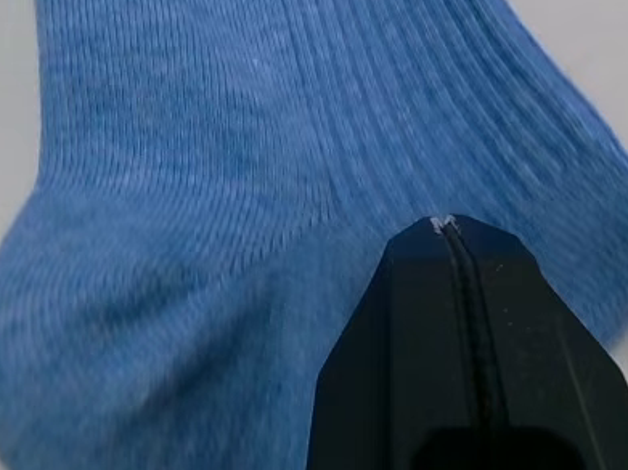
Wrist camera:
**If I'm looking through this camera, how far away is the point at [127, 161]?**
The depth is 4.0 in.

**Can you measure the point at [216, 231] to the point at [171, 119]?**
The distance is about 0.9 in.

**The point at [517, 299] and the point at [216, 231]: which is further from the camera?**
The farther one is the point at [216, 231].

